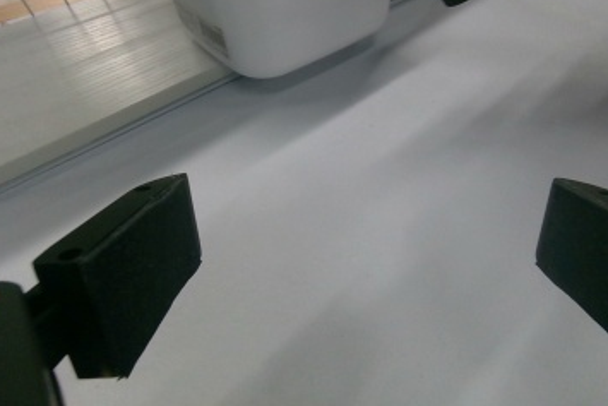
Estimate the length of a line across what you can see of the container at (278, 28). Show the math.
Physical size: about 11.1 cm
Edges: (190, 36), (365, 36)
Size in the image = 365 - 190 = 175 px
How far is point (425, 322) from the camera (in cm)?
14.4
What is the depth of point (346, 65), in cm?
25.3
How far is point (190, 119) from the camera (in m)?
0.22
